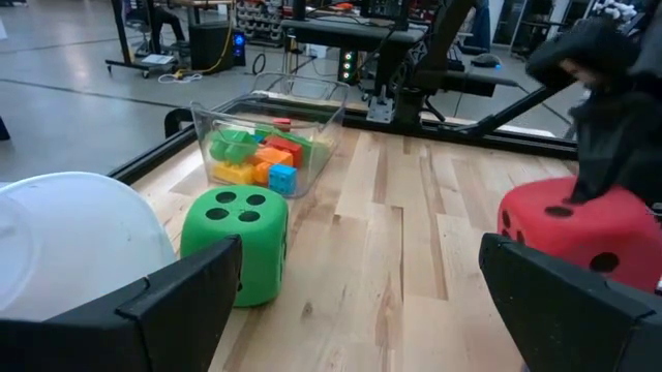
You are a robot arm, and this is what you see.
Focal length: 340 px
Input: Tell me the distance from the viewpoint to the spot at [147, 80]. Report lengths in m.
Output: 3.831 m
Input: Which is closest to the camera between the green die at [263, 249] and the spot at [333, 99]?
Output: the green die at [263, 249]
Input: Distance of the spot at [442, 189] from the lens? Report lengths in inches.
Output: 20.0 in
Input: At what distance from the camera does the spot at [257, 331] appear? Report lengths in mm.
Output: 271 mm
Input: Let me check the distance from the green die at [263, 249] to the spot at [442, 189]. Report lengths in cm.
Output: 33.4 cm
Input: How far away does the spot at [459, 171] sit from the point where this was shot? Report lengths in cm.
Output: 57.1 cm
